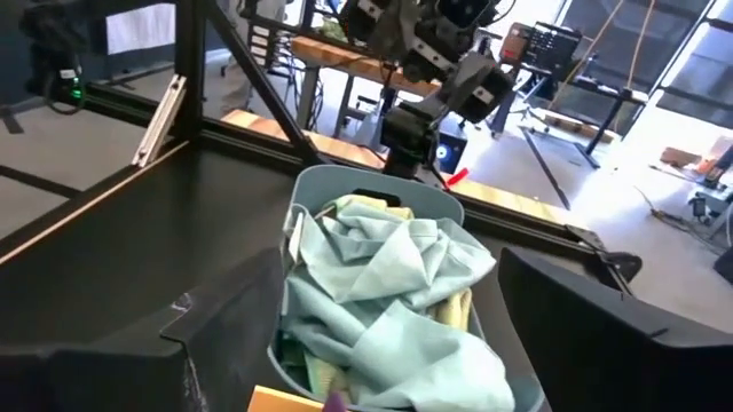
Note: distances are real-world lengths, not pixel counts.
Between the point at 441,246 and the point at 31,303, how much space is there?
1.177 feet

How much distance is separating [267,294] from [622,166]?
12.242 ft

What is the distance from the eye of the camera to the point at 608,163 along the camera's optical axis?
3097 millimetres

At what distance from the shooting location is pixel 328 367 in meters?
0.265

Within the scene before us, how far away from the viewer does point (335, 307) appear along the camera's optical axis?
0.903 feet

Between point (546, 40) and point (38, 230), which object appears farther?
point (546, 40)

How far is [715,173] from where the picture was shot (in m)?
2.971

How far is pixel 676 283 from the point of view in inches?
77.70

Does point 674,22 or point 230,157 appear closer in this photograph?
point 230,157

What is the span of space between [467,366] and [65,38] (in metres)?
0.725

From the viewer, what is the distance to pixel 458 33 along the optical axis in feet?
1.163

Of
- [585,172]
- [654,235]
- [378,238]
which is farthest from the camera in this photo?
[585,172]

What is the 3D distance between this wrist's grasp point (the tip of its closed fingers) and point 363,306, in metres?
0.193

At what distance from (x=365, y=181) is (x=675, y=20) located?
330.3cm

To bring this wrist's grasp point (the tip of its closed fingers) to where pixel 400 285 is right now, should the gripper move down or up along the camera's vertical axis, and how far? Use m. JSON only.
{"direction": "down", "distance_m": 0.044}

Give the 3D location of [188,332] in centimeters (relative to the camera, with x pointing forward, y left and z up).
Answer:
(6.0, 2.9, -2.1)

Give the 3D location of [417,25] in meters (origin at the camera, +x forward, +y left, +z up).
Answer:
(0.346, -0.048, 0.168)

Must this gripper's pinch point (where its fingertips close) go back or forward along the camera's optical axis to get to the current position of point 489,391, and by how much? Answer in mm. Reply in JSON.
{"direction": "forward", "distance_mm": 95}

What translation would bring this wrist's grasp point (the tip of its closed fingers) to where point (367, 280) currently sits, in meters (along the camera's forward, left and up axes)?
(0.179, 0.010, -0.040)

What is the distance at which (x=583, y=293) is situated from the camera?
3.01 inches

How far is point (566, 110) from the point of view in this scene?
297.6 cm

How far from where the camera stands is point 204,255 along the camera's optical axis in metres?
0.414

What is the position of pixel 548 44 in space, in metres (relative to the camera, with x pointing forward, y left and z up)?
(2.452, -1.207, 1.071)

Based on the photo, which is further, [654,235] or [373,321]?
[654,235]

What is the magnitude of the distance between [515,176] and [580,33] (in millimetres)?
1004

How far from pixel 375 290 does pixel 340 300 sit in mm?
28

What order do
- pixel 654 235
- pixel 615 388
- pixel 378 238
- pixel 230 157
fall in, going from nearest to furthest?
pixel 615 388 → pixel 378 238 → pixel 230 157 → pixel 654 235
